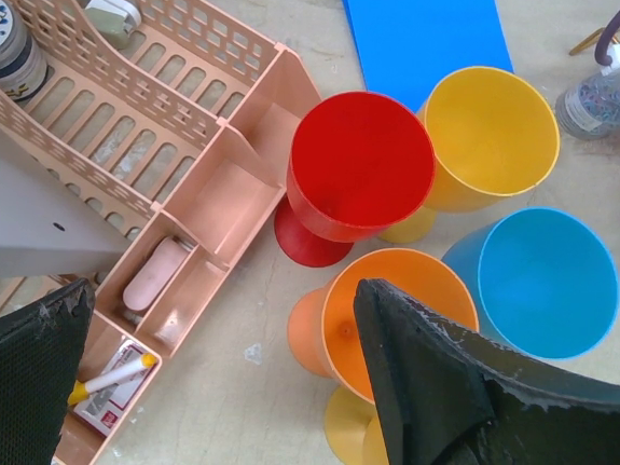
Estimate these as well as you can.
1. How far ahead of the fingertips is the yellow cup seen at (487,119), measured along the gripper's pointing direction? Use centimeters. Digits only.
17.8
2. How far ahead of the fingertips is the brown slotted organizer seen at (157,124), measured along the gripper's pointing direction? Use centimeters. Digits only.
26.8
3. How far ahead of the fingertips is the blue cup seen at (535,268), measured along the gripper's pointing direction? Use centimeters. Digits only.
9.4
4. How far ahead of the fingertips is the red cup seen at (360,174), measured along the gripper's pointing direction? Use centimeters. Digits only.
15.4
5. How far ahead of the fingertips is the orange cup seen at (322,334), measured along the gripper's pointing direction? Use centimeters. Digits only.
3.0
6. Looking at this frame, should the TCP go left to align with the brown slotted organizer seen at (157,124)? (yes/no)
Yes
